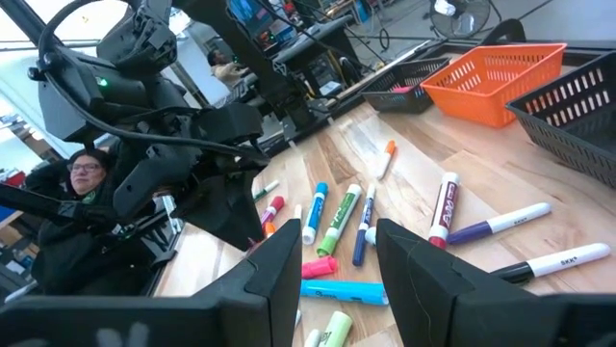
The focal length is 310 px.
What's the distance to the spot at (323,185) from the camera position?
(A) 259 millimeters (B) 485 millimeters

B

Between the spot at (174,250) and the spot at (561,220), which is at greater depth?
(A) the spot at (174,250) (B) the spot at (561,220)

A

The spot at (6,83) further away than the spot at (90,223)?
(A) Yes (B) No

A

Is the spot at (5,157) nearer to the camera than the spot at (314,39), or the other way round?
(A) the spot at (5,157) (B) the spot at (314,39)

B

